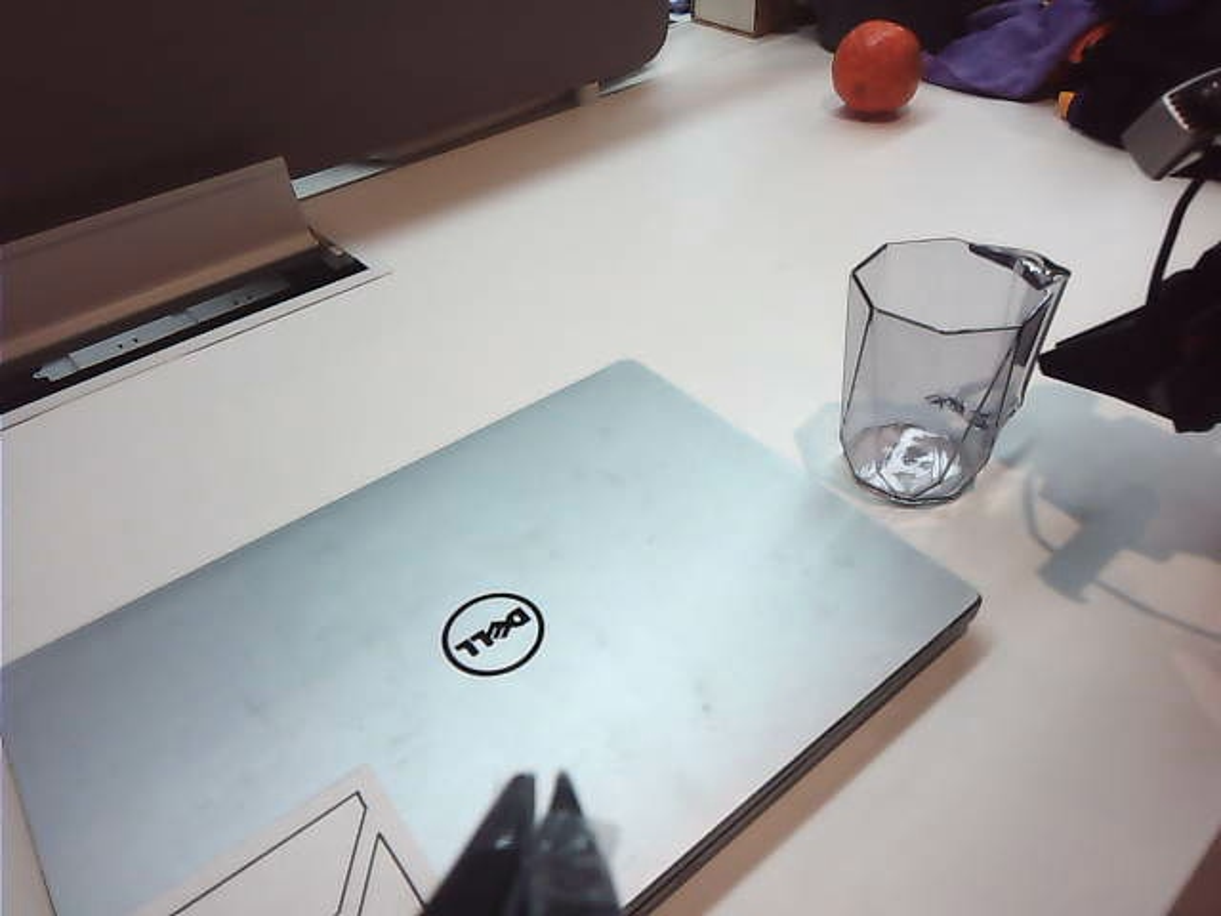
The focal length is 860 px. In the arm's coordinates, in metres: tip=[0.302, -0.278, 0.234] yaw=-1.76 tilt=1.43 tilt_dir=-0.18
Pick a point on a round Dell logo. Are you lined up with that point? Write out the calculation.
Round Dell logo: at (493, 634)
Where the gripper would land if lowered vertically: below the image
Error right in the image ≈ -0.057 m
Error up in the image ≈ 0.176 m
Image right, in the arm's axes = (cos(yaw), sin(yaw)) = (cos(-1.76), sin(-1.76)) = (-0.188, -0.982)
Image up, in the arm's axes = (-sin(yaw), cos(yaw)) = (0.982, -0.188)
Move = error right × image right + error up × image up = -0.057 × (-0.188, -0.982) + 0.176 × (0.982, -0.188) = (0.184, 0.023) m
Target = tip + move = (0.302, -0.278) + (0.184, 0.023) = (0.486, -0.255) m
Length of the move = √(0.184² + 0.023²) = 0.185 m
Lined up (within 0.02 m)? 0.185 ≥ 0.02, so no
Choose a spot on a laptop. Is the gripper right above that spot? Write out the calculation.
Laptop: at (607, 592)
Where the gripper would land if lowered vertically: below the image
Error right in the image ≈ -0.013 m
Error up in the image ≈ 0.197 m
Image right, in the arm's axes = (cos(yaw), sin(yaw)) = (cos(-1.76), sin(-1.76)) = (-0.188, -0.982)
Image up, in the arm's axes = (-sin(yaw), cos(yaw)) = (0.982, -0.188)
Move = error right × image right + error up × image up = -0.013 × (-0.188, -0.982) + 0.197 × (0.982, -0.188) = (0.196, -0.024) m
Target = tip + move = (0.302, -0.278) + (0.196, -0.024) = (0.498, -0.302) m
Length of the move = √(0.196² + (-0.024)²) = 0.197 m
Lined up (within 0.02 m)? 0.197 ≥ 0.02, so no
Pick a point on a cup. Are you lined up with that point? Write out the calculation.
Cup: at (947, 313)
Where the gripper would land if lowered vertically: below the image
Error right in the image ≈ 0.148 m
Error up in the image ≈ 0.315 m
Image right, in the arm's axes = (cos(yaw), sin(yaw)) = (cos(-1.76), sin(-1.76)) = (-0.188, -0.982)
Image up, in the arm's axes = (-sin(yaw), cos(yaw)) = (0.982, -0.188)
Move = error right × image right + error up × image up = 0.148 × (-0.188, -0.982) + 0.315 × (0.982, -0.188) = (0.282, -0.205) m
Target = tip + move = (0.302, -0.278) + (0.282, -0.205) = (0.584, -0.483) m
Length of the move = √(0.282² + (-0.205)²) = 0.349 m
Lined up (within 0.02 m)? 0.349 ≥ 0.02, so no
